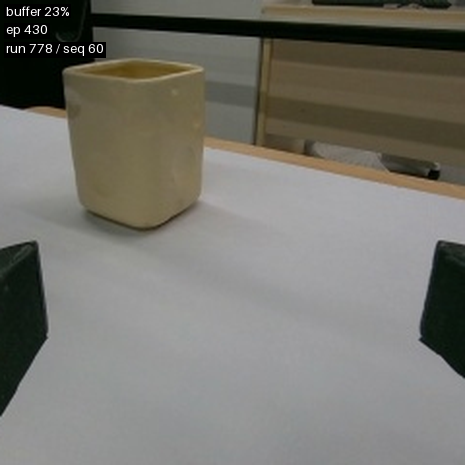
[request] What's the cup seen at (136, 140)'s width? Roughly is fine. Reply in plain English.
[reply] About 0.10 m, judging by the image.
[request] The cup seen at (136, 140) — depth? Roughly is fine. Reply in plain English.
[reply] 0.27 m from the camera.
